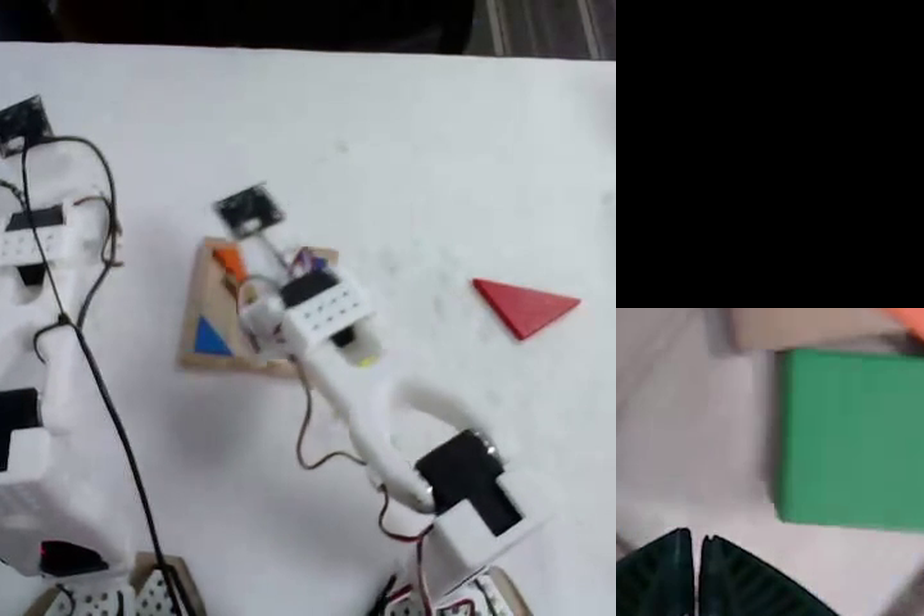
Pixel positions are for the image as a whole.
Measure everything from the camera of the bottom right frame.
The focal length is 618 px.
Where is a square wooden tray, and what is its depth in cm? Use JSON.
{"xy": [641, 336], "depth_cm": 13.2}
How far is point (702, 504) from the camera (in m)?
0.137
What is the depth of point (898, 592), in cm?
13.8
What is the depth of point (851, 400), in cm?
12.5
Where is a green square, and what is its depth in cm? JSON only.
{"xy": [869, 439], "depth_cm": 12.6}
